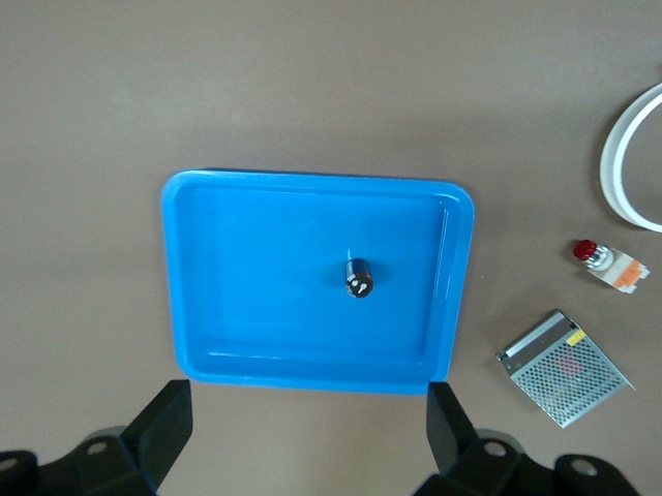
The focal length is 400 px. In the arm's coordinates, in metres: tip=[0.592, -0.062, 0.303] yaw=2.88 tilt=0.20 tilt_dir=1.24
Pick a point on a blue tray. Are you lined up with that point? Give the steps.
Blue tray: at (261, 243)
Going straight down, the gripper lands at: (328, 230)
Gap right in the picture ≈ -0.078 m
Gap up in the picture ≈ -0.014 m
Picture right, in the arm's axes = (cos(yaw), sin(yaw)) = (cos(2.88), sin(2.88)) = (-0.966, 0.259)
Picture up, in the arm's axes = (-sin(yaw), cos(yaw)) = (-0.259, -0.966)
Move = gap right * picture right + gap up * picture up = -0.078 * (-0.966, 0.259) + (-0.014) * (-0.259, -0.966) = (0.079, -0.007) m
New position = tip + move = (0.592, -0.062) + (0.079, -0.007) = (0.671, -0.069) m
Length of the move = sqrt(0.079^2 + (-0.007)^2) = 0.079 m
Lined up (within 0.02 m)? 0.079 >= 0.02, so no
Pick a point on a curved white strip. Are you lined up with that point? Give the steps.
Curved white strip: at (622, 133)
Going straight down, the gripper lands at: (328, 230)
Gap right in the picture ≈ 0.305 m
Gap up in the picture ≈ 0.100 m
Picture right, in the arm's axes = (cos(yaw), sin(yaw)) = (cos(2.88), sin(2.88)) = (-0.966, 0.259)
Picture up, in the arm's axes = (-sin(yaw), cos(yaw)) = (-0.259, -0.966)
Move = gap right * picture right + gap up * picture up = 0.305 * (-0.966, 0.259) + 0.100 * (-0.259, -0.966) = (-0.321, -0.018) m
New position = tip + move = (0.592, -0.062) + (-0.321, -0.018) = (0.271, -0.080) m
Length of the move = sqrt((-0.321)^2 + (-0.018)^2) = 0.322 m
Lined up (within 0.02 m)? 0.322 >= 0.02, so no
